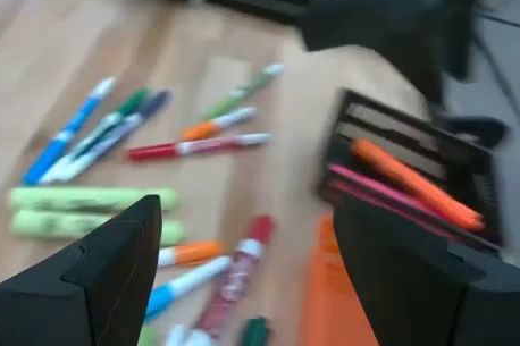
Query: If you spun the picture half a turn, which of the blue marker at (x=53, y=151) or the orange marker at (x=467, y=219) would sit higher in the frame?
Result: the orange marker
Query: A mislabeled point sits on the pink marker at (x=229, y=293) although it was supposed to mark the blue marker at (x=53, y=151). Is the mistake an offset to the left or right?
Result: right
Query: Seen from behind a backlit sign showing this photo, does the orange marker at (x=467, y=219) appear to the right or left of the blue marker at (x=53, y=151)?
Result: left
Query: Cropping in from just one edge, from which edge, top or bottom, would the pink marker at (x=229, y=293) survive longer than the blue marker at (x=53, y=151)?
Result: top
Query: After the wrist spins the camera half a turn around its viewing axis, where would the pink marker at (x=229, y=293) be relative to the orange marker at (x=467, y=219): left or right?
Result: right
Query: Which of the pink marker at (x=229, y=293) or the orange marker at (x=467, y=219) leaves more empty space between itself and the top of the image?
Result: the pink marker
